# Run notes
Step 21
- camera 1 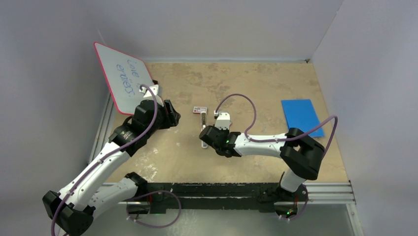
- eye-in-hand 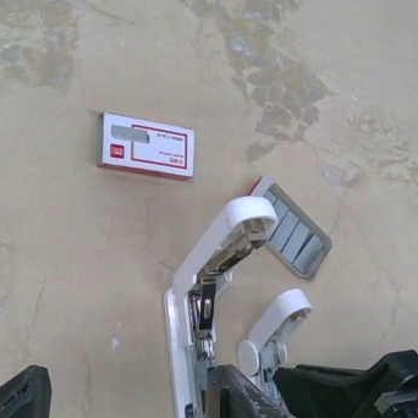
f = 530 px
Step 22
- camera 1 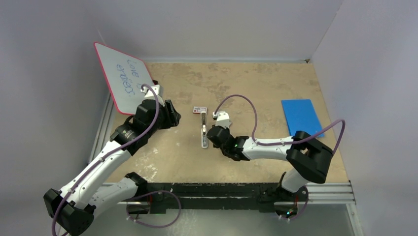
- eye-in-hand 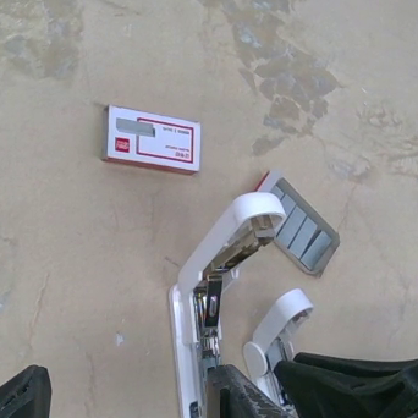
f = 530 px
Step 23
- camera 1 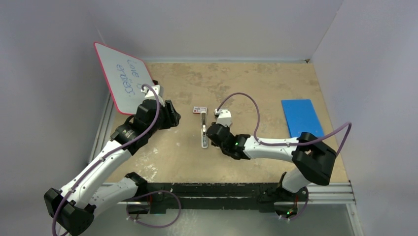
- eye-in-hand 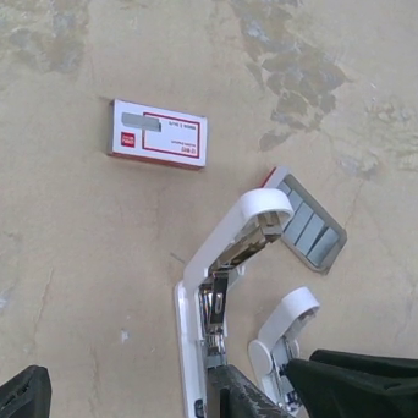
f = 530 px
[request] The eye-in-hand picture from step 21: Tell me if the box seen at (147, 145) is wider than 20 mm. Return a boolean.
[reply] true
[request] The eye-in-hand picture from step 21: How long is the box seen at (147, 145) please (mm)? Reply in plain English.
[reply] The real-world length of the box seen at (147, 145) comes to approximately 68 mm.
